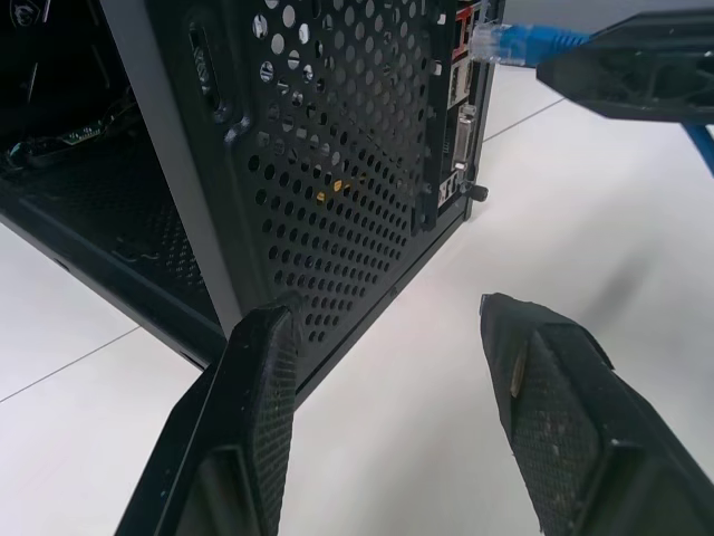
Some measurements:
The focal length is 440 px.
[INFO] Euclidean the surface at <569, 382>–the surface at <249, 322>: 5.9cm
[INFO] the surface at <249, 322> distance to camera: 9.0cm
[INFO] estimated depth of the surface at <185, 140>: 10.0cm
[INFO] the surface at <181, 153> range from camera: 10.3cm
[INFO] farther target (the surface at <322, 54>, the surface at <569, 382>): The surface at <322, 54>
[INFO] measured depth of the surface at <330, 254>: 17.1cm
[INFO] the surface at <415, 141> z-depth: 19.4cm
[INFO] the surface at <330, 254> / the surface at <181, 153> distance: 7.7cm
